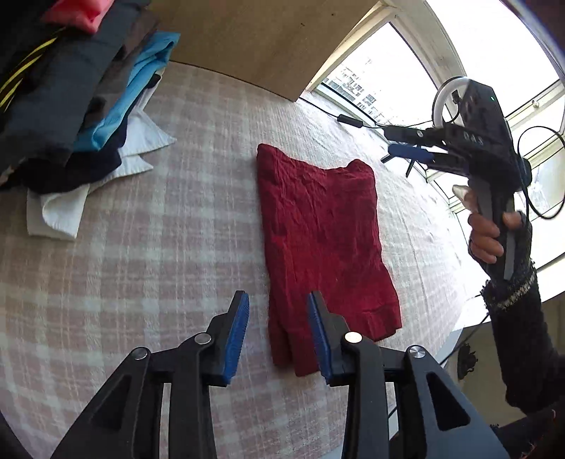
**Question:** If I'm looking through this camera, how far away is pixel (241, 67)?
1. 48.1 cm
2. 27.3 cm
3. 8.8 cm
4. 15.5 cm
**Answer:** 2.

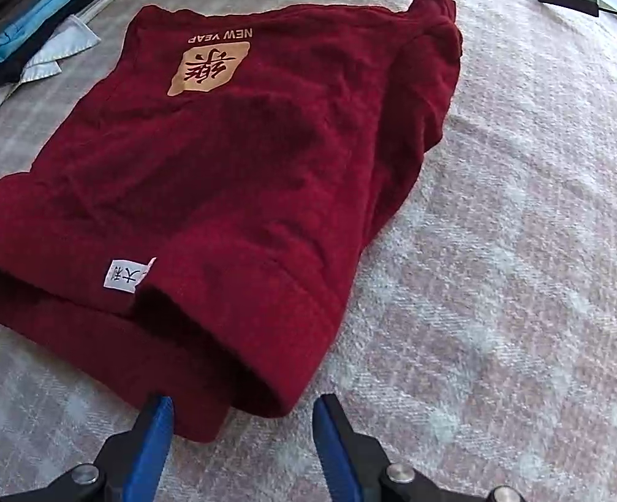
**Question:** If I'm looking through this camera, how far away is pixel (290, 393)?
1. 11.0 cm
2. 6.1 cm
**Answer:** 1.

